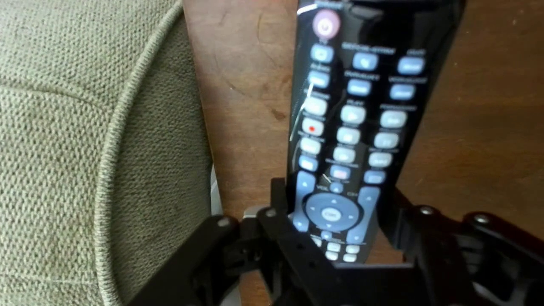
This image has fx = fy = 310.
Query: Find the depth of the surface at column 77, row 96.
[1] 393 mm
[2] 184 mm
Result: [2] 184 mm
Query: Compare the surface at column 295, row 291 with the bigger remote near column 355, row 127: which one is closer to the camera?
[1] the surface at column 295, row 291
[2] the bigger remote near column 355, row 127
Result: [1] the surface at column 295, row 291
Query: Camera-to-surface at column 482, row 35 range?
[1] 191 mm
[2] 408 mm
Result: [1] 191 mm
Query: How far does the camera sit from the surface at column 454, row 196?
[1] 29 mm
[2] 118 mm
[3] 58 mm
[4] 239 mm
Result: [4] 239 mm
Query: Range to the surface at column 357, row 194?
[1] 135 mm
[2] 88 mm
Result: [1] 135 mm
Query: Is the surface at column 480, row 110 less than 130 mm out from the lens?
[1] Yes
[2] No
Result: [2] No
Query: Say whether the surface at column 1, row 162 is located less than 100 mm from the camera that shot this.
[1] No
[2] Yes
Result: [1] No
